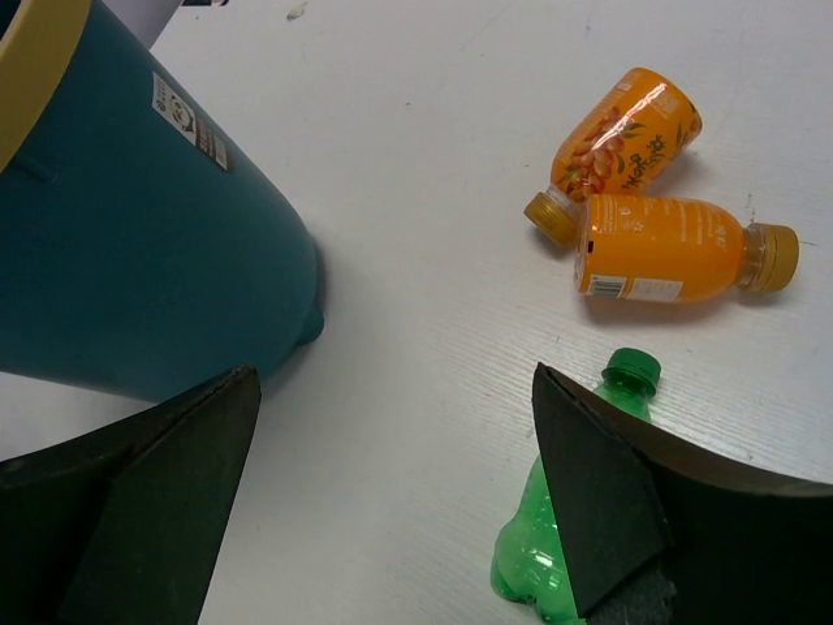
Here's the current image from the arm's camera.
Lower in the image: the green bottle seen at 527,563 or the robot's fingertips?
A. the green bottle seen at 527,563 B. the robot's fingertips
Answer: A
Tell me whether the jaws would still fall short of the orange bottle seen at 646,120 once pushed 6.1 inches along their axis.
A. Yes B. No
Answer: A
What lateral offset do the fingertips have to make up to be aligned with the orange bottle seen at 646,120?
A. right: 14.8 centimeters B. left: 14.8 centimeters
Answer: A
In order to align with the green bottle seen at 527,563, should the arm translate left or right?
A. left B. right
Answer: B
